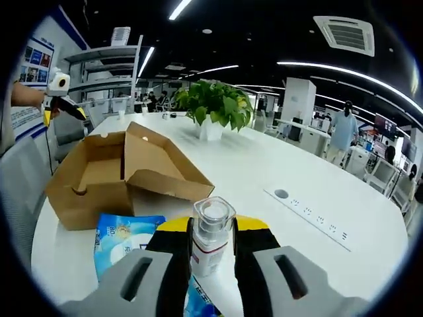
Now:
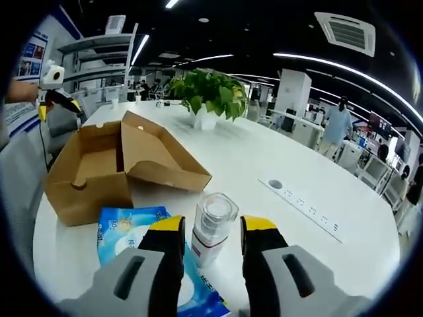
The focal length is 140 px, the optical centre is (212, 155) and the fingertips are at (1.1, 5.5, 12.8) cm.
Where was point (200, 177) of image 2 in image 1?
[202, 188]
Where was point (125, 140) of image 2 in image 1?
[128, 150]
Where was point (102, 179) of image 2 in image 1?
[103, 186]
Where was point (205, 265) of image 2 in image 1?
[204, 274]
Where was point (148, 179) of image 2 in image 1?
[148, 188]
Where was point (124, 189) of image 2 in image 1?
[124, 197]
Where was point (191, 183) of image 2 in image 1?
[192, 194]
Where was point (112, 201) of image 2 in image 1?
[112, 207]
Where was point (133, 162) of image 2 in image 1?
[133, 171]
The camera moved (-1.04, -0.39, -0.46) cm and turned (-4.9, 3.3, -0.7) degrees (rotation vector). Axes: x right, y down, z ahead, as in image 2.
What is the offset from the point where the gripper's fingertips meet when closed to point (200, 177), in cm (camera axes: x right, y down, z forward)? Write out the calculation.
Match in image 1: (202, 188)
Lens distortion: small
With the camera's turn undone = (202, 188) rotated by (4.9, -3.3, 0.7) degrees = (194, 176)
Parallax in x = 194 - 200 = -6 px, too small to triangulate
Depth by eye ≈ 24.6 cm
Right of the camera = (x - centre x) · depth / focal length = (200 - 212) · 24.6 / 140 = -2.1 cm
Down from the camera = (y - centre y) · depth / focal length = (177 - 155) · 24.6 / 140 = 3.9 cm
Offset = (right, down, depth) - fingertips = (-2.1, 3.9, 24.6) - (1.1, 5.5, 12.8) = (-3.2, -1.6, 11.8) cm
Would closing now pinch that exact spot? no
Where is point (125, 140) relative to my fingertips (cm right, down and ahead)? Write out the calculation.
Match in image 1: (128, 150)
Lens distortion: too large to triangulate
Depth by eye ≈ 25.4 cm
Right of the camera ≈ -18.3 cm
Down from the camera ≈ -3.2 cm
Offset = (right, down, depth) - fingertips = (-18.3, -3.2, 25.4) - (1.1, 5.5, 12.8) = (-19.4, -8.7, 12.6) cm
Would closing now pinch that exact spot? no
